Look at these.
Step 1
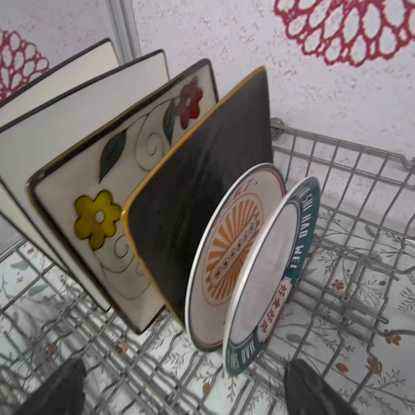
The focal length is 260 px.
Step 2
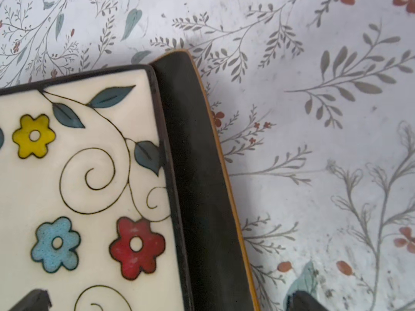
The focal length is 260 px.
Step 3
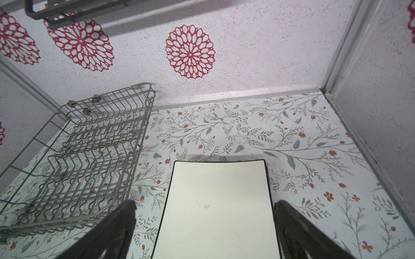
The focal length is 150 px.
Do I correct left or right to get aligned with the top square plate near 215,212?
right
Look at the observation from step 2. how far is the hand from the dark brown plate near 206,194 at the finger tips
0.085 metres
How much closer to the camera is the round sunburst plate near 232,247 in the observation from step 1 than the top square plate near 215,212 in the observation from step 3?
0.054 metres
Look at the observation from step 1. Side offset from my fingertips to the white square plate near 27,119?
left 0.133 metres
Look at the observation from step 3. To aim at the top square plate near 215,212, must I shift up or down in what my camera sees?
down
